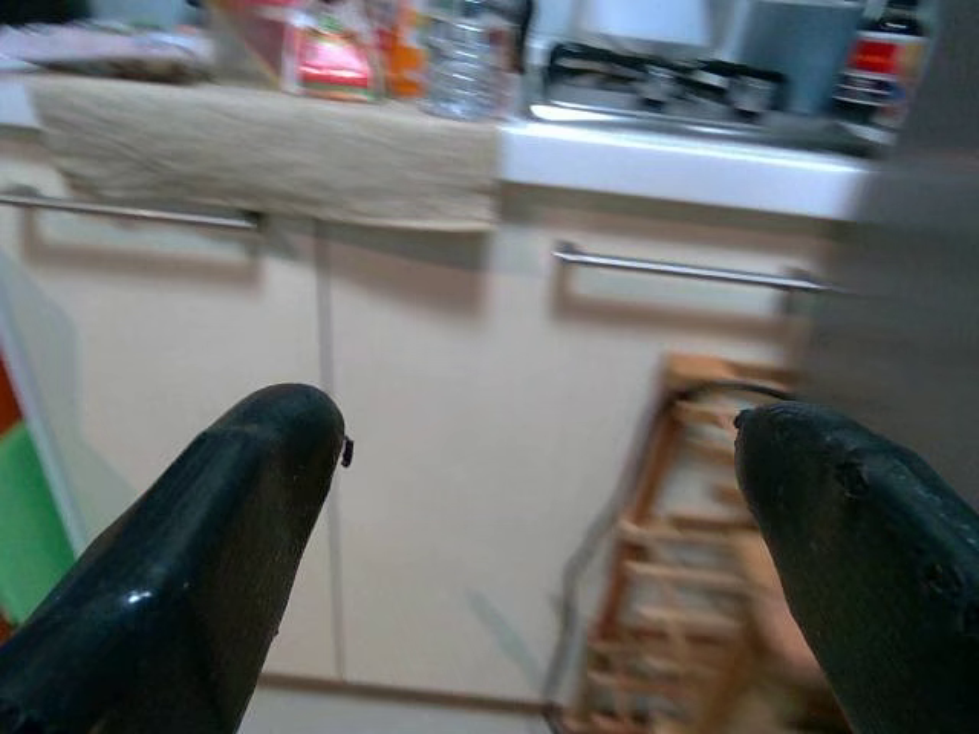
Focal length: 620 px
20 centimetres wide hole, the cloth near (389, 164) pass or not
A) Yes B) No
A
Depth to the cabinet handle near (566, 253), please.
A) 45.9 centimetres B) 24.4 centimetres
A
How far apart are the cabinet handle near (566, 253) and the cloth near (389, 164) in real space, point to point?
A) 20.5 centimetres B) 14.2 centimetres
B
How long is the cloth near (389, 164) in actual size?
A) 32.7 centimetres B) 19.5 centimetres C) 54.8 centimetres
A
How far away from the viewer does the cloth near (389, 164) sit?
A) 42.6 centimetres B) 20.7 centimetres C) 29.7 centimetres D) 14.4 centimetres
A
